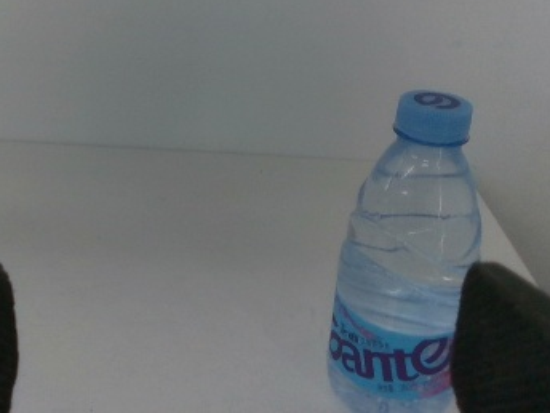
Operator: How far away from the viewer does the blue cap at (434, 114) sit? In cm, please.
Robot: 30.9
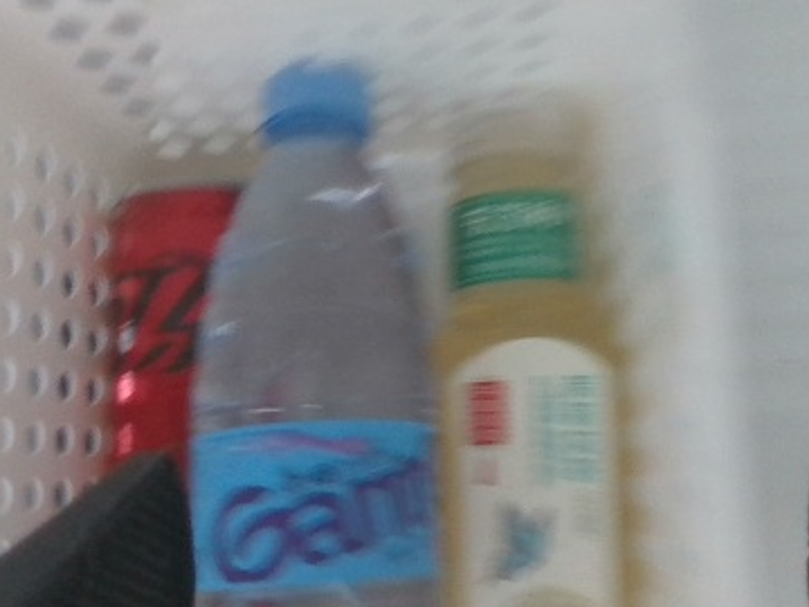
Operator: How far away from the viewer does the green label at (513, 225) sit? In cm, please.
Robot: 28.1
